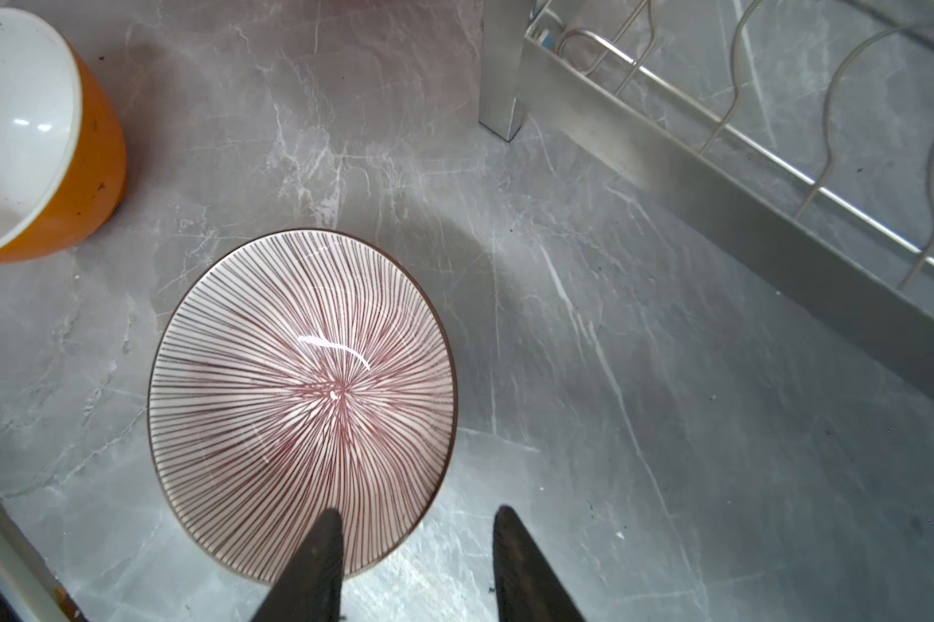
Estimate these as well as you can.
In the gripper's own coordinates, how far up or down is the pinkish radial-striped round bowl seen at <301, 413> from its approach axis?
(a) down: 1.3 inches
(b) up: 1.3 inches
a
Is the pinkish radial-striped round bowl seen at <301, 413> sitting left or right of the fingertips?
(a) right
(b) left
b
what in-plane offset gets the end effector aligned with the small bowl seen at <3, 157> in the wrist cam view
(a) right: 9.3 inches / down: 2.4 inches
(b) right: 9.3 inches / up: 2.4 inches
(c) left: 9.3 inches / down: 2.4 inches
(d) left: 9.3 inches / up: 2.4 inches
d
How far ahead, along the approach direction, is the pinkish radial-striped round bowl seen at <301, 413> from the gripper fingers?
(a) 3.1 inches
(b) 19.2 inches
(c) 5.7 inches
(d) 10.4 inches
a
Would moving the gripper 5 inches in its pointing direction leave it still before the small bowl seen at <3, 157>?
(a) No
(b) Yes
b
